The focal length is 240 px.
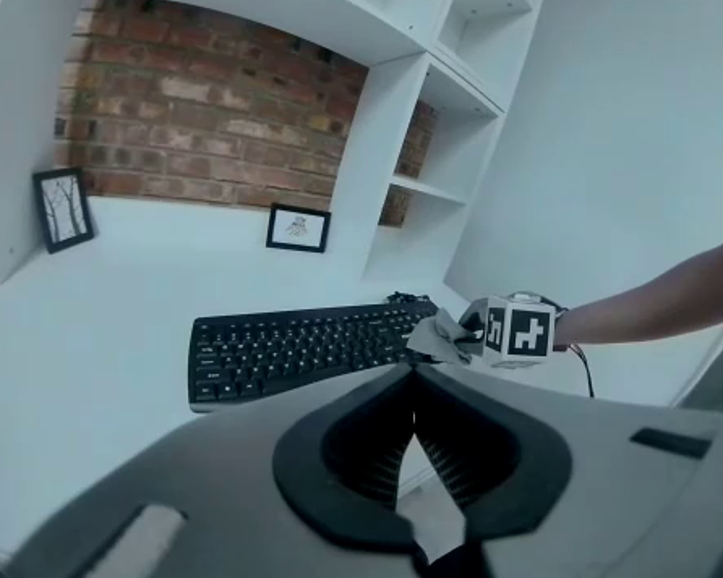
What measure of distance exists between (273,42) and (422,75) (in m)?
0.396

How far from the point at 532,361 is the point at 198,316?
1.514 ft

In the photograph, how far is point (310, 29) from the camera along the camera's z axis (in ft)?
1.102

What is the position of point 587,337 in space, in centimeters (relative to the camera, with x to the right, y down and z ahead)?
(27.3, 7.4, 22.8)

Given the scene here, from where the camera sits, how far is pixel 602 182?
0.486 m

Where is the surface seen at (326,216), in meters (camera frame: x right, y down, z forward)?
(-0.097, -0.193, 0.642)

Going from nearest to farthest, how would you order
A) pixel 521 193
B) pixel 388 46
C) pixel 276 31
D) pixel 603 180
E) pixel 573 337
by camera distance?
pixel 573 337 < pixel 388 46 < pixel 276 31 < pixel 603 180 < pixel 521 193

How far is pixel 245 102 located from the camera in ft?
1.569

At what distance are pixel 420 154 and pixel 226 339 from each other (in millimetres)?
795

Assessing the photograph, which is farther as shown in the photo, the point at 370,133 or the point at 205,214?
the point at 205,214

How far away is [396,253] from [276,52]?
26.19 inches

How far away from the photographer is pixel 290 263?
0.585m

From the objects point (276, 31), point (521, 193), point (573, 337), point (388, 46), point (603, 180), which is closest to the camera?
point (573, 337)

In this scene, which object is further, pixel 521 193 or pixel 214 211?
pixel 521 193

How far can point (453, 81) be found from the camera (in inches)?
14.28

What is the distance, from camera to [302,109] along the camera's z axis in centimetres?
53.9

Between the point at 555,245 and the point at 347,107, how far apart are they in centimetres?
80.5

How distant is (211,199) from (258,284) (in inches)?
12.16

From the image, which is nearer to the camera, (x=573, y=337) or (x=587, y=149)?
(x=573, y=337)

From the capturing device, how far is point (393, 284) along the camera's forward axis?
61.3 centimetres

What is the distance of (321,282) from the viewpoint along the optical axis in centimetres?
54.6

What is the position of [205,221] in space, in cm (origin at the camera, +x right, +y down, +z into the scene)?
(-37.8, -14.7, 53.8)

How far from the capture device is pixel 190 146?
0.487m
